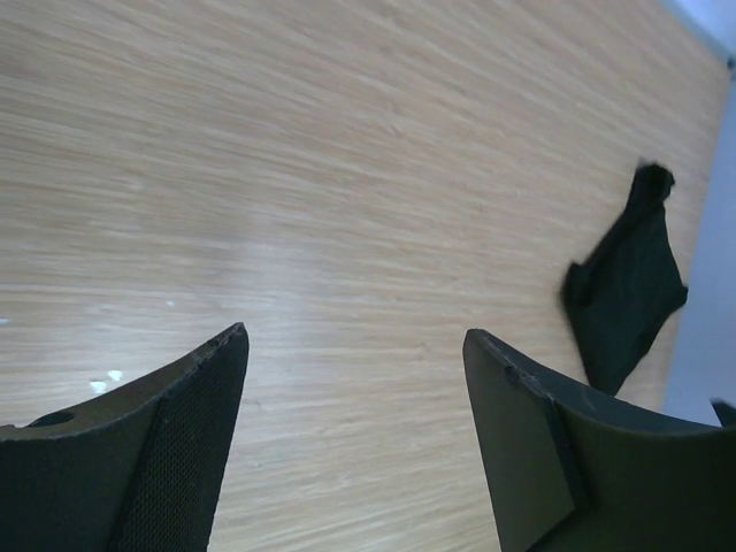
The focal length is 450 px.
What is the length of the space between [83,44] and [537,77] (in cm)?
37.3

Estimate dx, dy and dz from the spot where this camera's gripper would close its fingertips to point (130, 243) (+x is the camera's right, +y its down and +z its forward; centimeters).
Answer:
(-13.4, -3.9, 10.8)

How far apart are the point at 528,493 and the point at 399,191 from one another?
0.944 feet

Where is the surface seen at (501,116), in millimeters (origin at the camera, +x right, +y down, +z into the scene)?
(121, -147, 409)

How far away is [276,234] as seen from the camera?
30.6 cm

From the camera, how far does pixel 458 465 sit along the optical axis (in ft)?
1.473

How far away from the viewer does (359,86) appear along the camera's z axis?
1.062 ft

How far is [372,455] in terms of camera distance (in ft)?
1.259

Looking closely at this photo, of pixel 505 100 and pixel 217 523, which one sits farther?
pixel 505 100

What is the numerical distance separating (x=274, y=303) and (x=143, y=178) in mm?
113

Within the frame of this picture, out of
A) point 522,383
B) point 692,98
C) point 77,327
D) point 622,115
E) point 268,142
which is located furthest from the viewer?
point 692,98

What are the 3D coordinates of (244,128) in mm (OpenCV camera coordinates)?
(-79, -95, 284)

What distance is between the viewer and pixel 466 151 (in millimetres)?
391

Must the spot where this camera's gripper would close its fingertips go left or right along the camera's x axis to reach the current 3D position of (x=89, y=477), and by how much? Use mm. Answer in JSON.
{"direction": "left", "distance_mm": 35}

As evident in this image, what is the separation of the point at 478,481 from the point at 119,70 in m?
0.470

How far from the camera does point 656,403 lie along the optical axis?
27.04 inches

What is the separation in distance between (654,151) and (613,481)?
0.636m

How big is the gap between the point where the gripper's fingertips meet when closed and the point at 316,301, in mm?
185

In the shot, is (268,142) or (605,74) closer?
(268,142)

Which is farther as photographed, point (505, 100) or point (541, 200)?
point (541, 200)

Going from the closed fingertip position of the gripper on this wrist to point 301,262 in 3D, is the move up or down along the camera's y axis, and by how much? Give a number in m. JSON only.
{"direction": "up", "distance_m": 0.029}

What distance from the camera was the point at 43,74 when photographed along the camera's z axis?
22.4 centimetres

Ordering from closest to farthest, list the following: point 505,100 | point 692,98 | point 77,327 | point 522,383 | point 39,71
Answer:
point 522,383, point 39,71, point 77,327, point 505,100, point 692,98

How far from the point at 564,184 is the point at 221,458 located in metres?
0.458

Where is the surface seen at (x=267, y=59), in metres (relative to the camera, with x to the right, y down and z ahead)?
(-0.065, -0.139, 0.285)

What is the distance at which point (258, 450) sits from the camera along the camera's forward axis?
323 mm

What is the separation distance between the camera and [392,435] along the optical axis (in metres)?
0.393
